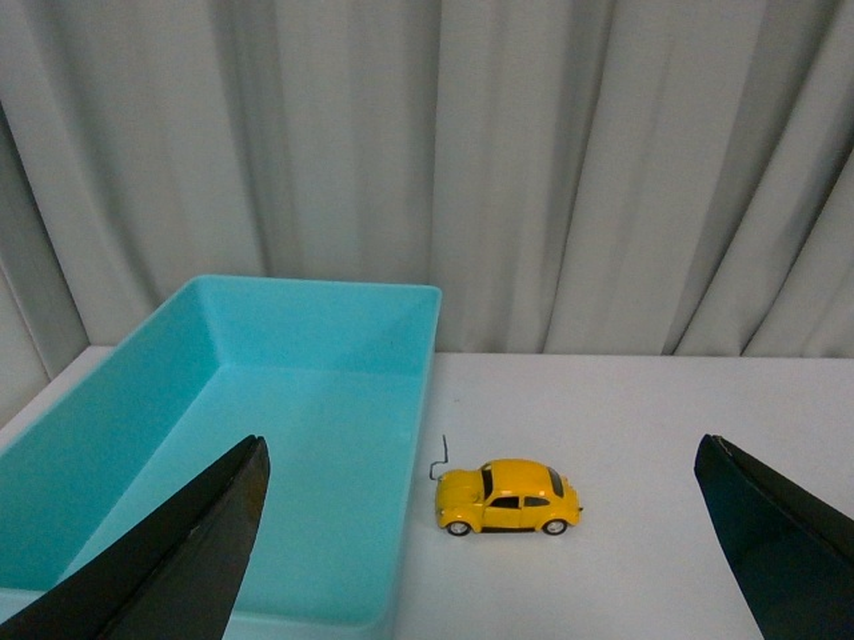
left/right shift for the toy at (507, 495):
4.8cm to the right
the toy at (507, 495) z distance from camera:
37.0cm
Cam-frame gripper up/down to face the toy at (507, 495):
Down
